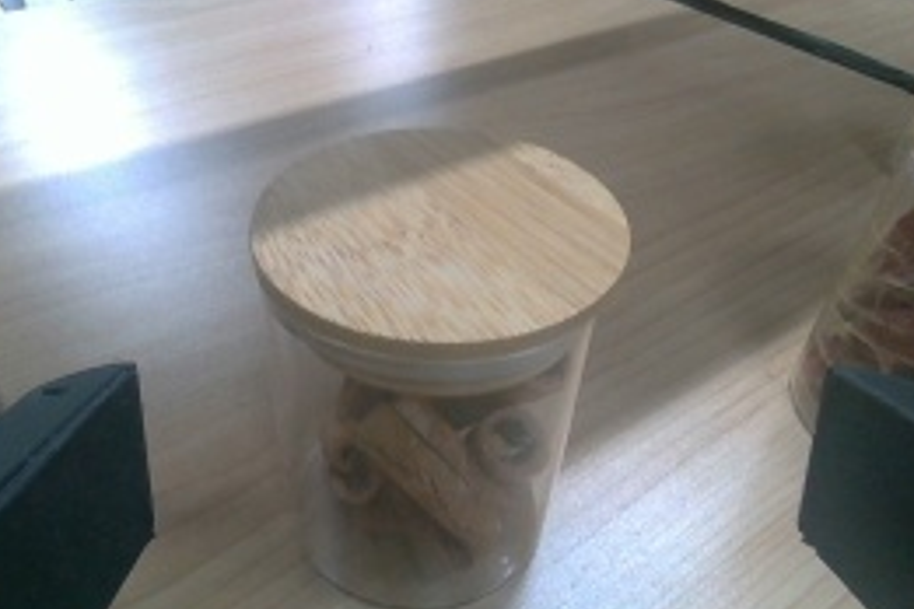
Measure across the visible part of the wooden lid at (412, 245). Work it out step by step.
True size ≈ 6.4 cm
Edge pixels: (253, 245), (628, 245)
Apparent size = 628 − 253 = 375 px
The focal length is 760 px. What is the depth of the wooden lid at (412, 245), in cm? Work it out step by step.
Distance = focal length × true size / apparent size = 760 × 6.4 / 375 = 13.0 cm
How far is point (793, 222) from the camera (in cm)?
29.3
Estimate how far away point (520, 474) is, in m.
0.146
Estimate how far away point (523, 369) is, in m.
0.122
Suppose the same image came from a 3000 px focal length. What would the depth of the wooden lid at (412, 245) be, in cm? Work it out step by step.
Distance = focal length × true size / apparent size = 3000 × 6.4 / 375 = 51.2 cm
